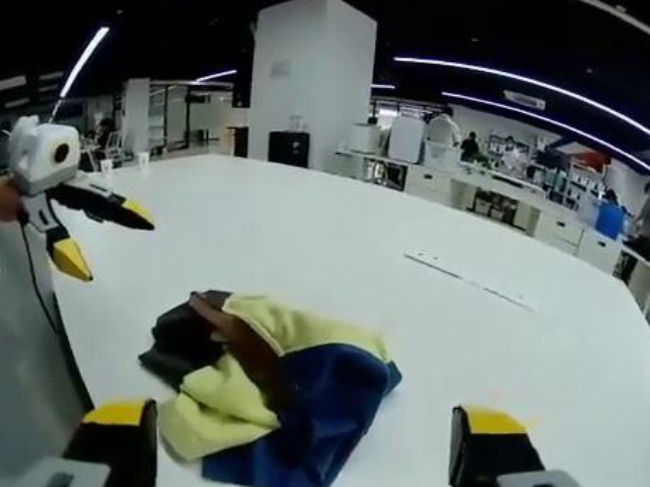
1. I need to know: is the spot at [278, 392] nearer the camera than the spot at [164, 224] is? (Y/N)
Y
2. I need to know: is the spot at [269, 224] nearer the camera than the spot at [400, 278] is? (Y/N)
N
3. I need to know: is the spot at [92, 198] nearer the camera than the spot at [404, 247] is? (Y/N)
Y
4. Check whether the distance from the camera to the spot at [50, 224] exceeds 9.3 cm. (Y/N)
Y
